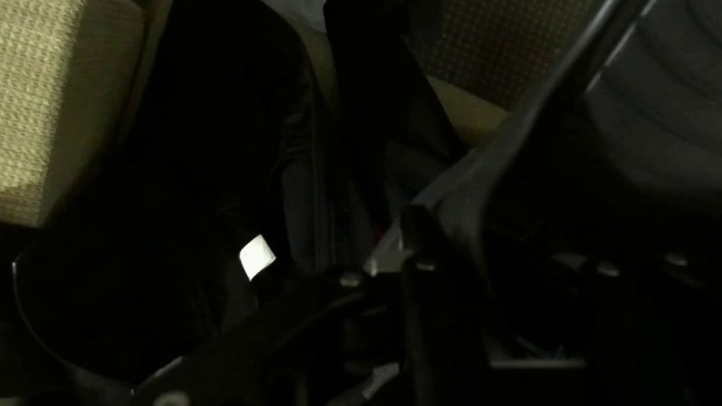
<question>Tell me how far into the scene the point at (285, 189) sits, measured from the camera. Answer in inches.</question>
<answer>~23.0 in</answer>
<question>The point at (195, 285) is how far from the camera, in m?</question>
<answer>~0.573 m</answer>
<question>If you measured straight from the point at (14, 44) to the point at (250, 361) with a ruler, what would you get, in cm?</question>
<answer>~39.4 cm</answer>
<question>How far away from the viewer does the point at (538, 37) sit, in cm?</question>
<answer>~135.4 cm</answer>
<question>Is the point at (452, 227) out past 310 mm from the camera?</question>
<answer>No</answer>
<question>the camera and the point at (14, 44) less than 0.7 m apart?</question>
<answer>Yes</answer>
